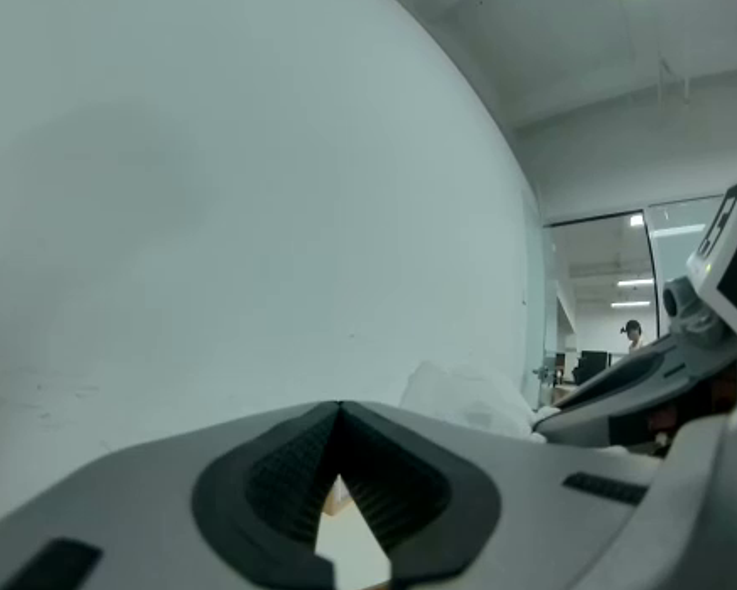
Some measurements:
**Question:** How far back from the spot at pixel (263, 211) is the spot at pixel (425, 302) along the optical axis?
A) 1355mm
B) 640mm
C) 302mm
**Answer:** C

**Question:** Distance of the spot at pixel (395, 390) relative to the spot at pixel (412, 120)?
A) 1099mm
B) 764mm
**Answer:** B

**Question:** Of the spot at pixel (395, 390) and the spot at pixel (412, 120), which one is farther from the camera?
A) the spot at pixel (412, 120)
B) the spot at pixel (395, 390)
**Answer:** A

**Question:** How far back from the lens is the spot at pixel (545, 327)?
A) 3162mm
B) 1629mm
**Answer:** B

